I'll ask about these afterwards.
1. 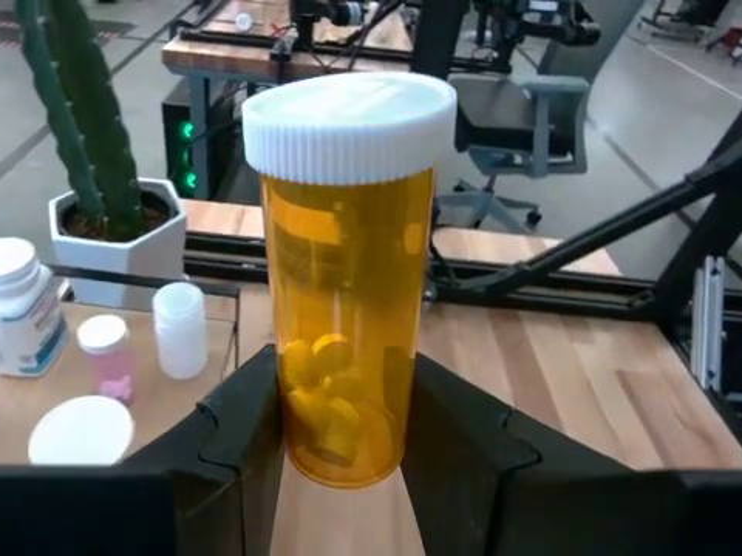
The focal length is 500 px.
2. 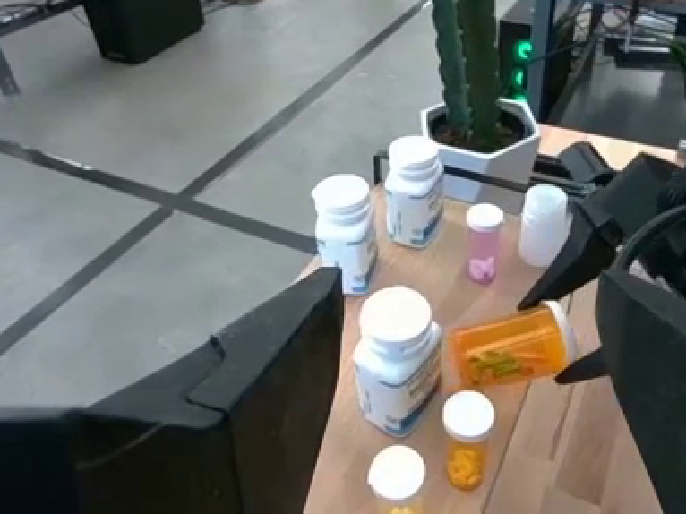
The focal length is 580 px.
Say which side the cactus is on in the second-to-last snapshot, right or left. Left.
